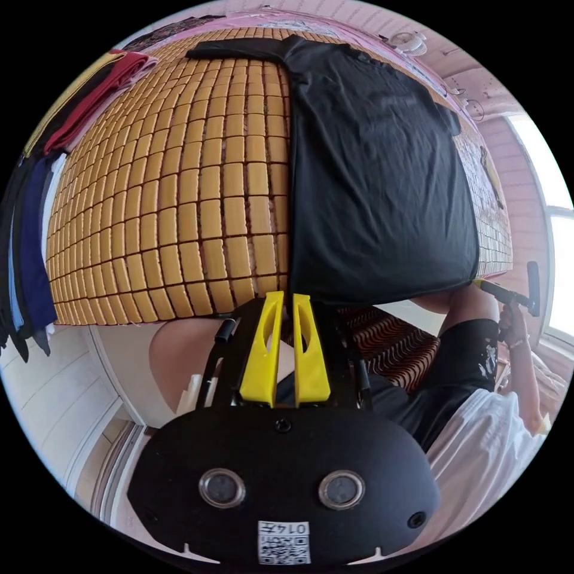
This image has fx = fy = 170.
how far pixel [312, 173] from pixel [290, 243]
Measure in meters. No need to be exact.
I get 0.09 m.
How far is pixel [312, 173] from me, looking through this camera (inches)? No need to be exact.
About 6 in.
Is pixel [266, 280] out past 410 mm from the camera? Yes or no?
No
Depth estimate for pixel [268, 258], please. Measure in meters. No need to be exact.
It's roughly 0.17 m from the lens.
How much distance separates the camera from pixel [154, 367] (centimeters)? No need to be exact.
The camera is 15 cm from pixel [154, 367].
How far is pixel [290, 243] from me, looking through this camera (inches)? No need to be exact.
Roughly 7 in.
